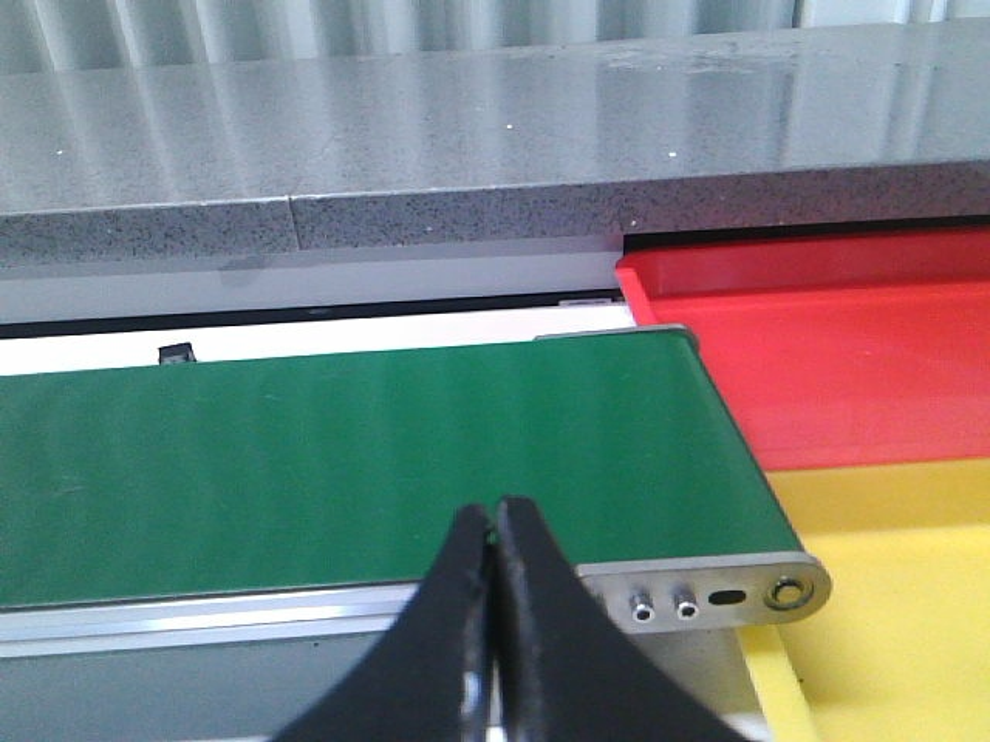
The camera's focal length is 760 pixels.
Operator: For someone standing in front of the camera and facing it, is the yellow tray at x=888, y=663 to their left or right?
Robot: Left.
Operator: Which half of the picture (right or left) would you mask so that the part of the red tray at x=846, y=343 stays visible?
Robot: Left.
